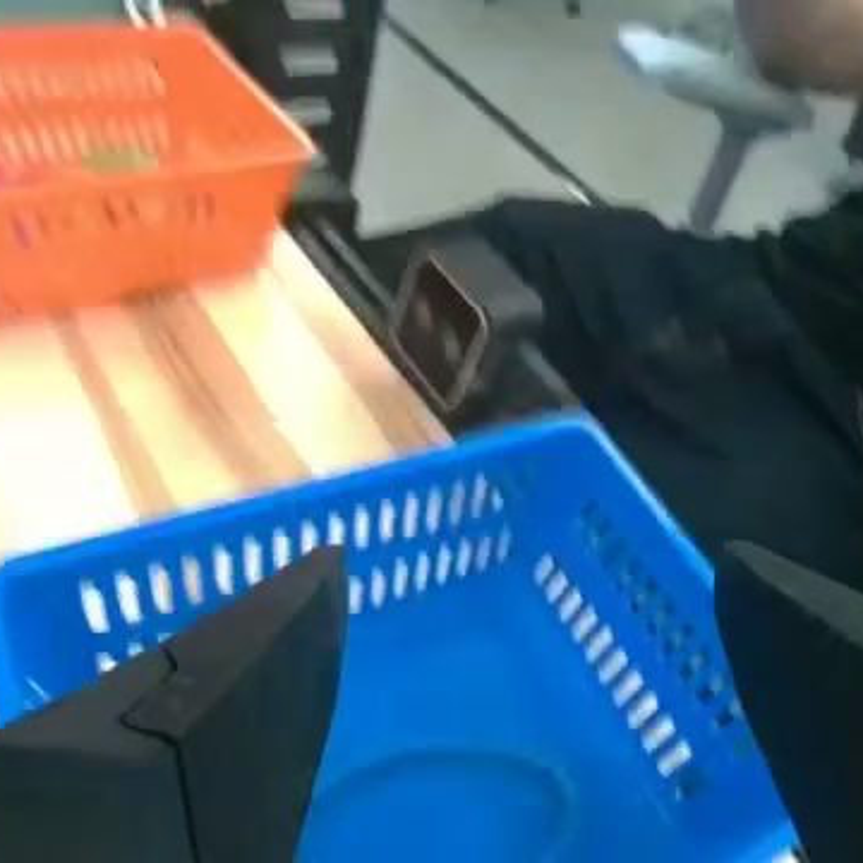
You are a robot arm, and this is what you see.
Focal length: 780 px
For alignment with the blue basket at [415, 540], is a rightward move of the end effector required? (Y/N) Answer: N
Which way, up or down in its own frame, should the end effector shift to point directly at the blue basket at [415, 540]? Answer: Move down.
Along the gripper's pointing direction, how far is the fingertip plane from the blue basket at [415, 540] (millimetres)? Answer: Looks like 92 millimetres.
